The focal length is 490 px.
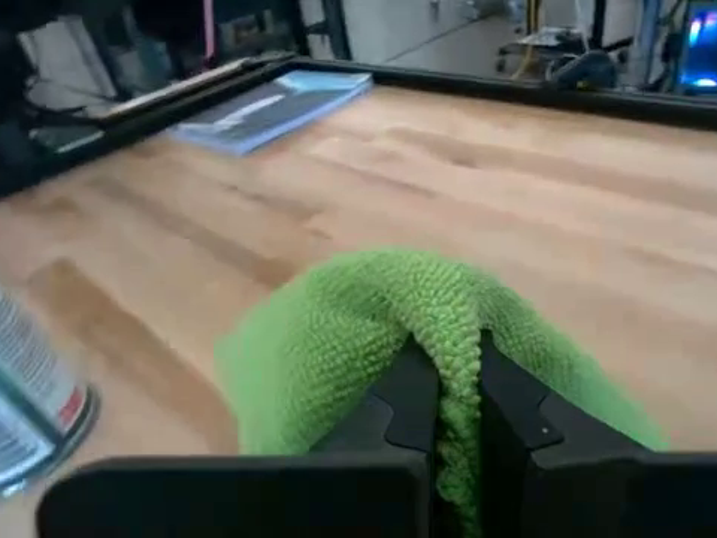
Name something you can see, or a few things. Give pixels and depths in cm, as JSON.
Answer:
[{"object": "cloth", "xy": [453, 351], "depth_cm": 8.4}]

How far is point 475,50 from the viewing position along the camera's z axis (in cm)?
366.1

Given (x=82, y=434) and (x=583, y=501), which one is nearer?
(x=583, y=501)

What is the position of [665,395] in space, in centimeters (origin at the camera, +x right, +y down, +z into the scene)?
(14.1, 5.8, 20.9)

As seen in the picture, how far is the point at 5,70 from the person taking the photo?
1.617 ft

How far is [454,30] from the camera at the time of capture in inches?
164.59

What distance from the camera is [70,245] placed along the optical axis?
1.425 ft

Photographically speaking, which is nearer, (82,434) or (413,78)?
(82,434)

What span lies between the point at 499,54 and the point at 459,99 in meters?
3.380

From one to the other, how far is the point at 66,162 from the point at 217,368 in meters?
0.413

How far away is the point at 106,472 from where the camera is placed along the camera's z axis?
3.5 centimetres

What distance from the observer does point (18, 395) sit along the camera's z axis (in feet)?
0.735

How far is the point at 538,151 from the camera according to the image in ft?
1.327

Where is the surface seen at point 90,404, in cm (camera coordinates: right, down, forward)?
(-14.2, 7.2, 27.0)

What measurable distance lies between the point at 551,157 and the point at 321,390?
362 millimetres

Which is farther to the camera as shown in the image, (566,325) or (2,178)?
(2,178)

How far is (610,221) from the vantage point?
12.23 inches

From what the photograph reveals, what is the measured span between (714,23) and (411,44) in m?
2.384
